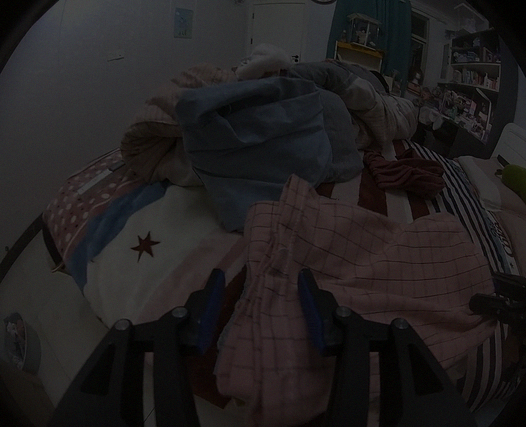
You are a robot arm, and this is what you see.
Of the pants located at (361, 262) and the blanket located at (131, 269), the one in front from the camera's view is the pants.
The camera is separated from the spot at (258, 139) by 27.1 centimeters.
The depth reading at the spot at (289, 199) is 14.7 centimeters.
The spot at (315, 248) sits 14.2 centimeters from the camera.
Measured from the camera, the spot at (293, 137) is 30.5 centimeters away.
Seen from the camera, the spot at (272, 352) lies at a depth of 8.3 centimeters.
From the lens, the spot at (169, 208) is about 31.9 centimeters away.
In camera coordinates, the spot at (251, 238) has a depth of 14.0 centimeters.
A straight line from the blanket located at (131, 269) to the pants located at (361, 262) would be 27.5 centimeters long.
